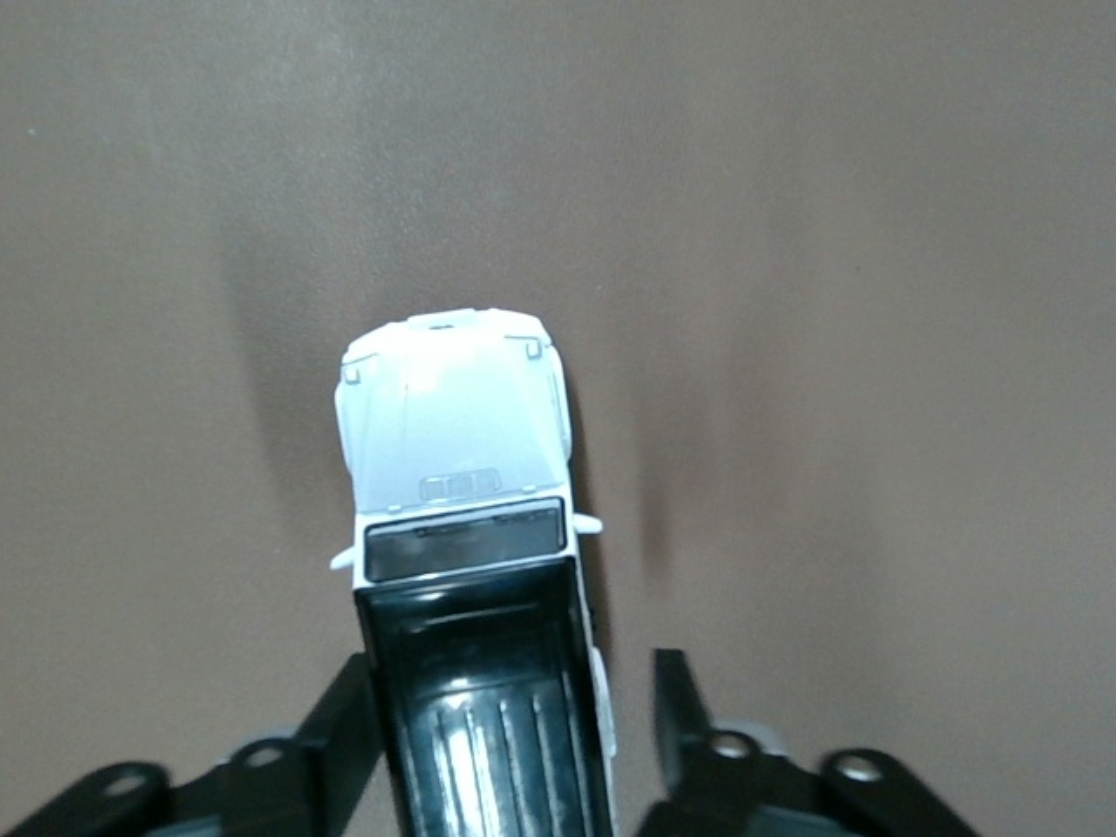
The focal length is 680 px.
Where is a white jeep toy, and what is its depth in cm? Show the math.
Location: (464, 523)
Opposite edges: (354, 583), (582, 568)
Span in the image = sqrt((582 - 354)**2 + (583 - 568)**2) = 228 px
Physical span ~ 4.5 cm
Depth = focal length * physical span / span in the image = 680 * 4.5 / 228 = 13.4 cm
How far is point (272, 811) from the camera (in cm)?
9.2
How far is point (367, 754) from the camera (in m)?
0.144
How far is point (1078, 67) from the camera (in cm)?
17.6
